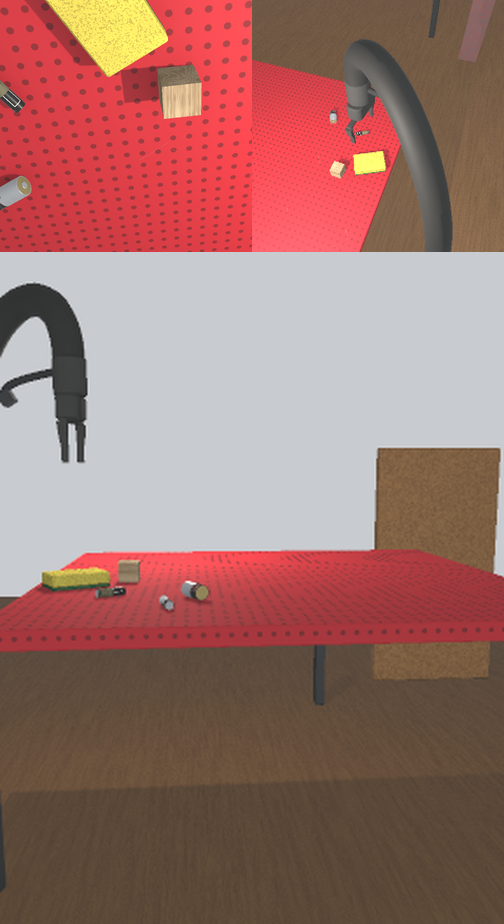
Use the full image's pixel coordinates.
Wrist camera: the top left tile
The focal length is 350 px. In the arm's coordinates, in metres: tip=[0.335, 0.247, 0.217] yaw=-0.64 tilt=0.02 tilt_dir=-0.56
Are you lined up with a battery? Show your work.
Battery: pixel (2, 91)
Spot straight below the gripper: (117, 16)
Offset right in the picture ≈ -0.119 m
Offset up in the picture ≈ -0.081 m
Picture right, in the arm's axes = (cos(yaw), sin(yaw)) = (cos(-0.64), sin(-0.64)) = (0.802, -0.597)
Picture up, in the arm's axes = (-sin(yaw), cos(yaw)) = (0.597, 0.802)
Move = offset right · picture right + offset up · picture up = -0.119 · (0.802, -0.597) + (-0.081) · (0.597, 0.802) = (-0.144, 0.006) m
Target = tip + move = (0.335, 0.247) + (-0.144, 0.006) = (0.191, 0.253) m
Length of the move = √((-0.144)² + 0.006²) = 0.144 m
Lined up (within 0.02 m)? 0.144 ≥ 0.02, so no
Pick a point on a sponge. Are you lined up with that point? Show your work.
Sponge: pixel (102, 5)
Spot straight below the gripper: (117, 16)
Offset right in the picture ≈ -0.012 m
Offset up in the picture ≈ 0.010 m
Picture right, in the arm's axes = (cos(yaw), sin(yaw)) = (cos(-0.64), sin(-0.64)) = (0.802, -0.597)
Picture up, in the arm's axes = (-sin(yaw), cos(yaw)) = (0.597, 0.802)
Move = offset right · picture right + offset up · picture up = -0.012 · (0.802, -0.597) + 0.010 · (0.597, 0.802) = (-0.004, 0.015) m
Target = tip + move = (0.335, 0.247) + (-0.004, 0.015) = (0.331, 0.262) m
Length of the move = √((-0.004)² + 0.015²) = 0.016 m
Lined up (within 0.02 m)? 0.016 < 0.02, so yes
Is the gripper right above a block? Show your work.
Block: pixel (179, 91)
Spot straight below the gripper: (117, 16)
Offset right in the picture ≈ 0.058 m
Offset up in the picture ≈ -0.073 m
Picture right, in the arm's axes = (cos(yaw), sin(yaw)) = (cos(-0.64), sin(-0.64)) = (0.802, -0.597)
Picture up, in the arm's axes = (-sin(yaw), cos(yaw)) = (0.597, 0.802)
Move = offset right · picture right + offset up · picture up = 0.058 · (0.802, -0.597) + (-0.073) · (0.597, 0.802) = (0.003, -0.093) m
Target = tip + move = (0.335, 0.247) + (0.003, -0.093) = (0.338, 0.154) m
Length of the move = √(0.003² + (-0.093)²) = 0.093 m
Lined up (within 0.02 m)? 0.093 ≥ 0.02, so no
